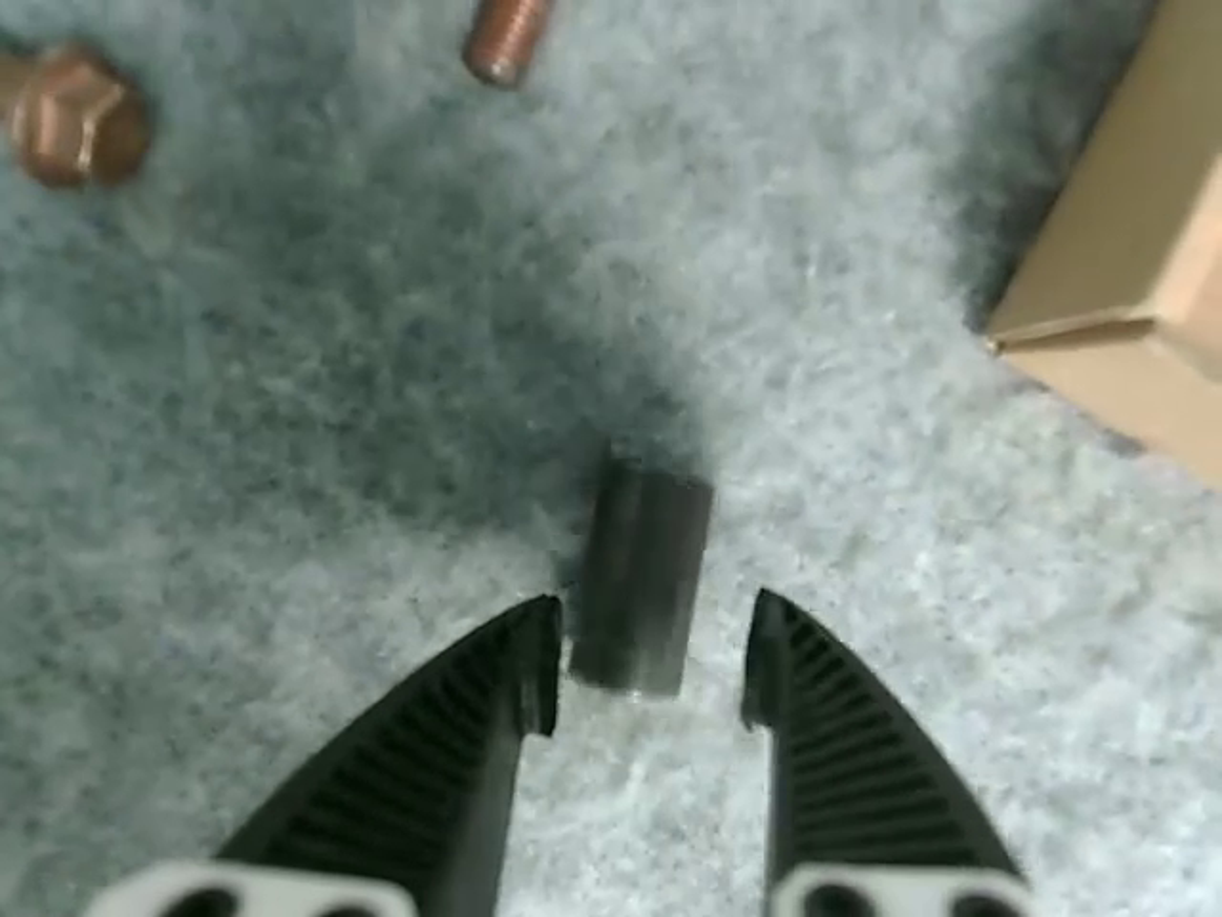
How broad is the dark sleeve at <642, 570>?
1.8 centimeters
